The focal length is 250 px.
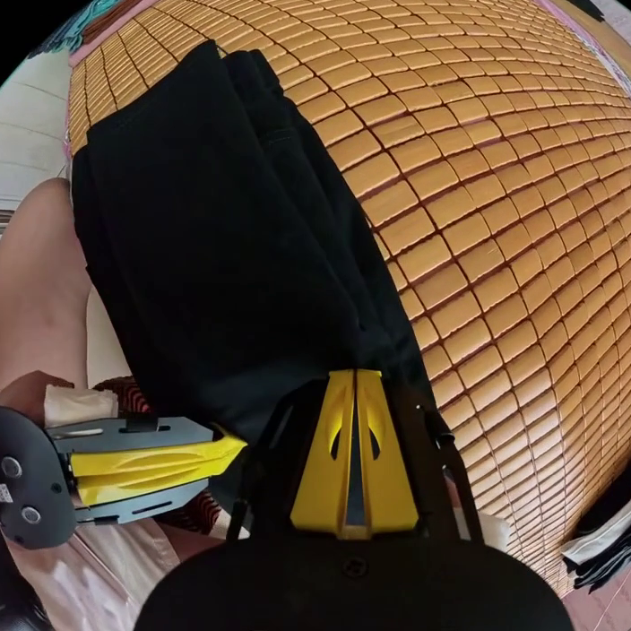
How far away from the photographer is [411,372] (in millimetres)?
169

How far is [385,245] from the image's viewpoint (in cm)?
17.4

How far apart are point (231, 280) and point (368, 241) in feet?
0.304

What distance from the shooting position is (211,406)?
170 mm

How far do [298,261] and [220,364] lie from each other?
0.285 feet

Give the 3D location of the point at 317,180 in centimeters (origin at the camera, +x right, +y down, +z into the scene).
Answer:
(-0.1, -9.0, 16.0)

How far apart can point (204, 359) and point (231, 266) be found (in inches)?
2.60

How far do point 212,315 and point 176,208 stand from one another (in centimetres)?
8.2

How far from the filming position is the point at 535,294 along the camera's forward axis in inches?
6.36

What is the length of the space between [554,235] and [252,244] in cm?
25.2

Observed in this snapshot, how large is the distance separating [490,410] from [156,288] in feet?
0.925

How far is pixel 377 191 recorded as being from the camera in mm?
171

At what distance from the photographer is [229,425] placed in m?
0.170

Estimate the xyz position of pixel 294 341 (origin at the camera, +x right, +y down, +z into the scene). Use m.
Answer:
(-0.014, 0.017, 0.165)

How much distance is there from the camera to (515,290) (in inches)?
6.44

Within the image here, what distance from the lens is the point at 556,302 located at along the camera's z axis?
0.159 meters

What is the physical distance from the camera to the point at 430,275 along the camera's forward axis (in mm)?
171

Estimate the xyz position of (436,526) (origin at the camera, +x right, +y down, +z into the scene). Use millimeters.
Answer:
(29, 51, 42)
